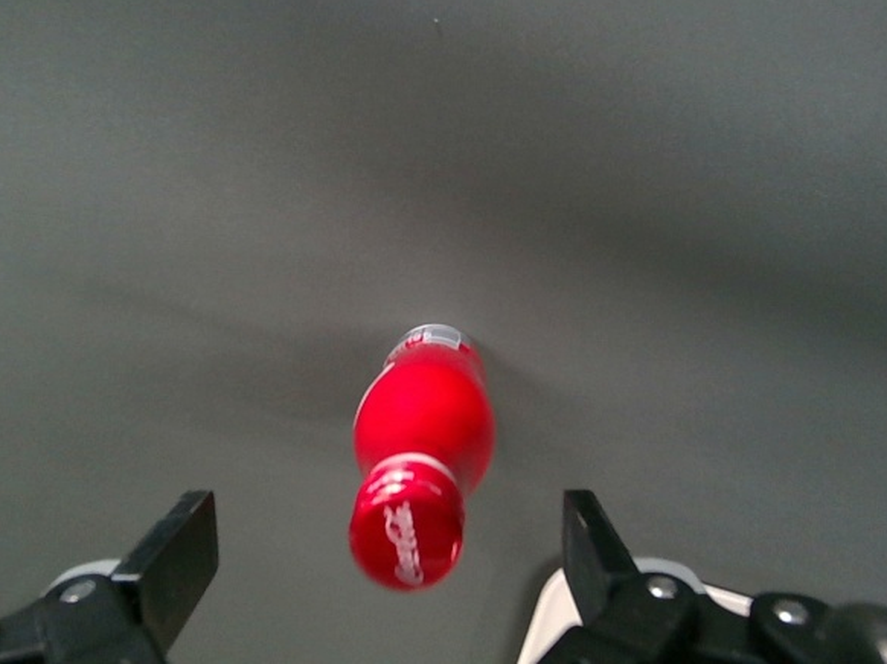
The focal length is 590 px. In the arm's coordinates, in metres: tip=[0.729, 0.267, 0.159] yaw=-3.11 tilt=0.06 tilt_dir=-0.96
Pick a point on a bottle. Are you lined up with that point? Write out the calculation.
Bottle: at (424, 419)
Going straight down, the gripper lands at: (383, 500)
Offset right in the picture ≈ 0.010 m
Offset up in the picture ≈ 0.012 m
Picture right, in the arm's axes = (cos(yaw), sin(yaw)) = (cos(-3.11), sin(-3.11)) = (-1.000, -0.032)
Picture up, in the arm's axes = (-sin(yaw), cos(yaw)) = (0.032, -1.000)
Move = offset right × picture right + offset up × picture up = 0.010 × (-1.000, -0.032) + 0.012 × (0.032, -1.000) = (-0.010, -0.012) m
New position = tip + move = (0.729, 0.267) + (-0.010, -0.012) = (0.719, 0.255) m
Distance to move = √((-0.010)² + (-0.012)²) = 0.016 m
Lined up (within 0.02 m)? 0.016 < 0.02, so yes
